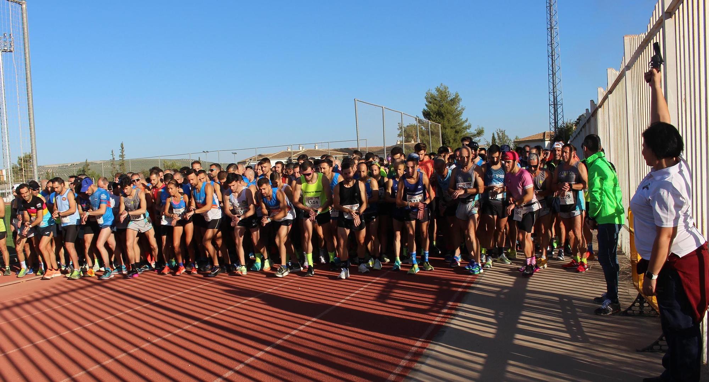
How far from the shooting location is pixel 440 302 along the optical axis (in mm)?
6332

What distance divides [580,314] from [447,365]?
7.03 feet

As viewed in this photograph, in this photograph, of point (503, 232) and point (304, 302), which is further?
point (503, 232)

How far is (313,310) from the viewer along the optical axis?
20.9ft

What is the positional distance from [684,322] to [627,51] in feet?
17.4

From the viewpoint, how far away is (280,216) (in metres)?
8.61

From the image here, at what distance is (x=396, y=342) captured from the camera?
5027mm

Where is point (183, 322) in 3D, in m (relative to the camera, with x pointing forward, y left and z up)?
(6.31, 2.35, -1.81)

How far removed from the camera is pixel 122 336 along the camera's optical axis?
598 centimetres

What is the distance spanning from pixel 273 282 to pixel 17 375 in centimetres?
395

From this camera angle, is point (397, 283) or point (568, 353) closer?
point (568, 353)

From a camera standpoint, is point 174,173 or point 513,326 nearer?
point 513,326

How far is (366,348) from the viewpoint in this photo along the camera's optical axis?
492 centimetres

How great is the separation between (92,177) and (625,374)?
29.4 meters

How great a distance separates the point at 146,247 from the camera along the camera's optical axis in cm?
1034

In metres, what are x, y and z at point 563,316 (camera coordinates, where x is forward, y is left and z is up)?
(5.45, -2.49, -1.49)

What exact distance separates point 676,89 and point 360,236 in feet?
17.6

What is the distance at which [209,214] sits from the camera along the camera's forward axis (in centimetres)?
913

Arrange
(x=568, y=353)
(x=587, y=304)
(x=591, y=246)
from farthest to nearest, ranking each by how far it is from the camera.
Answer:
(x=591, y=246)
(x=587, y=304)
(x=568, y=353)

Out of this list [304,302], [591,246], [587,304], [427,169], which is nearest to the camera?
[587,304]

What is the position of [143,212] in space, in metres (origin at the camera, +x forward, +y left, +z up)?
(9.34, 4.29, -0.44)

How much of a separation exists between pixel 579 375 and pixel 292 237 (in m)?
6.97

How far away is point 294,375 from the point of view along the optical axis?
442 cm
